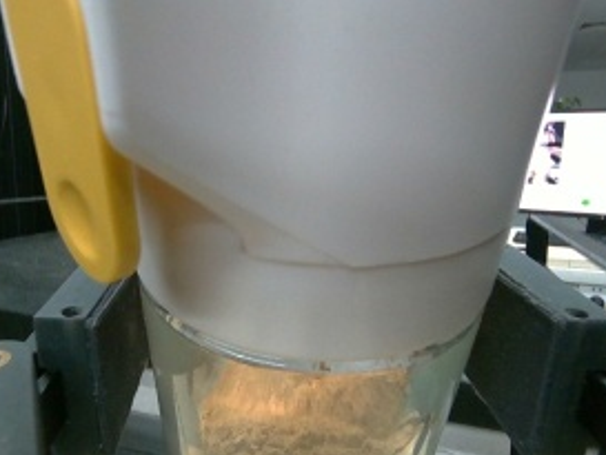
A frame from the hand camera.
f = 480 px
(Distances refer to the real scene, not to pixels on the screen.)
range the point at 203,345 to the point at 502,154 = 4.5 cm
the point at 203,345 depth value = 6.6 cm
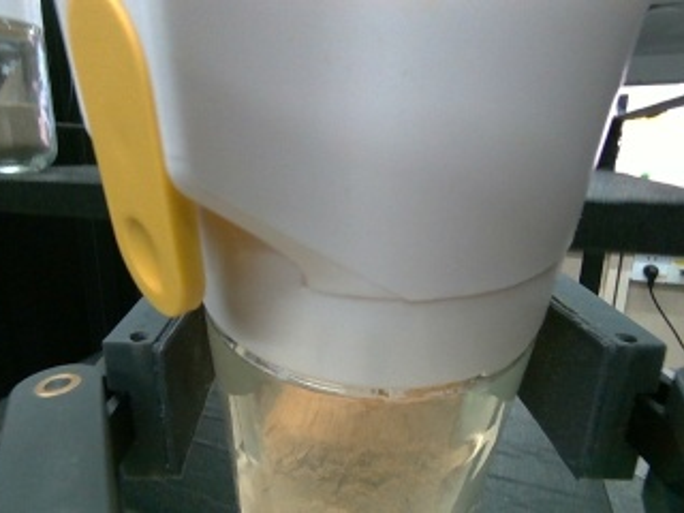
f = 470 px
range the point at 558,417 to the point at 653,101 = 159.8 cm
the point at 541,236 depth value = 6.2 cm
